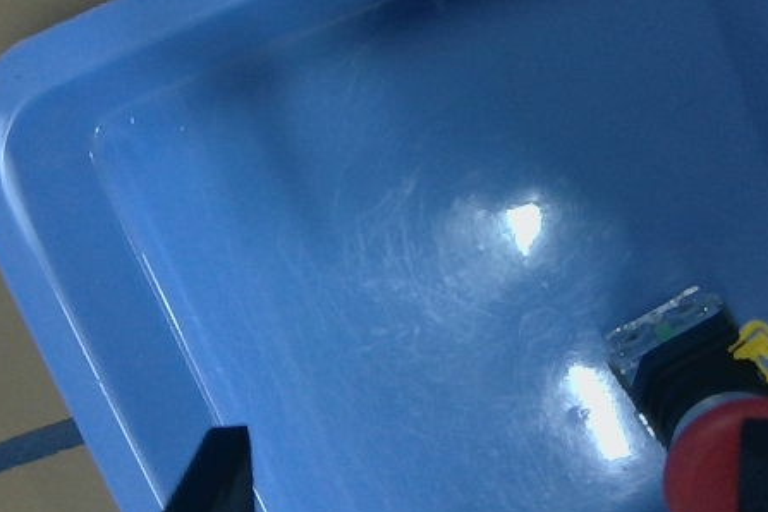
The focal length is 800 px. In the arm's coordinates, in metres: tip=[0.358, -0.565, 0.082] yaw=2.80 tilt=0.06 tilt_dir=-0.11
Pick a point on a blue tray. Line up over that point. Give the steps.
Blue tray: at (337, 193)
Going straight down, the gripper lands at: (485, 308)
Gap right in the image ≈ -0.045 m
Gap up in the image ≈ 0.036 m
Image right, in the arm's axes = (cos(yaw), sin(yaw)) = (cos(2.80), sin(2.80)) = (-0.942, 0.335)
Image up, in the arm's axes = (-sin(yaw), cos(yaw)) = (-0.335, -0.942)
Move = gap right * image right + gap up * image up = -0.045 * (-0.942, 0.335) + 0.036 * (-0.335, -0.942) = (0.030, -0.049) m
Goal = tip + move = (0.358, -0.565) + (0.030, -0.049) = (0.388, -0.614) m
Length of the move = sqrt(0.030^2 + (-0.049)^2) = 0.057 m
Lined up already (within 0.02 m)? 0.057 >= 0.02, so no
